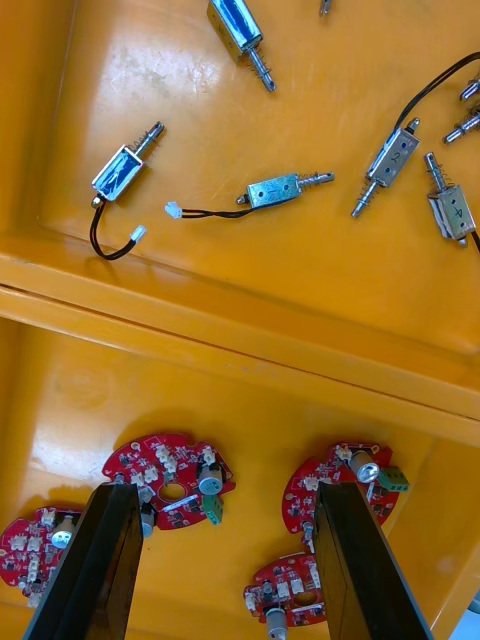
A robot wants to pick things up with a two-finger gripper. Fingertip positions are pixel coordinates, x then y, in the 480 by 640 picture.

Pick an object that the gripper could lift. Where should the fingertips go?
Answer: [[253, 164], [273, 224]]

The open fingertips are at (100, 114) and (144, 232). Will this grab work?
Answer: No

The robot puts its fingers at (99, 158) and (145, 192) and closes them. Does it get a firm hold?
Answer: Yes

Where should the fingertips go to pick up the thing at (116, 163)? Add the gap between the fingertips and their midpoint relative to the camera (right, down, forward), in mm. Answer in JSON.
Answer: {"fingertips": [[96, 154], [147, 197]], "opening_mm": 38, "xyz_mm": [-64, -79, 231]}

